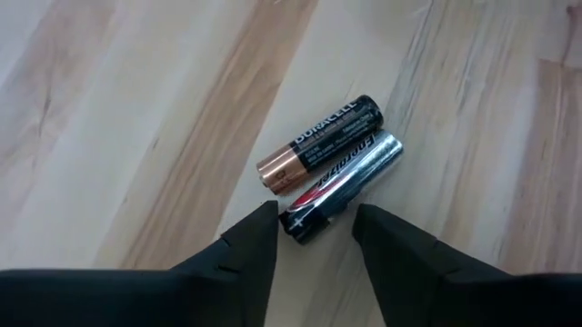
The answer for where the black-and-copper battery near column 318, row 146 is vertically in the image relative to the silver battery near column 300, row 222 is up.
best vertical move in the frame to get closer to the silver-and-black battery near column 341, row 183: up
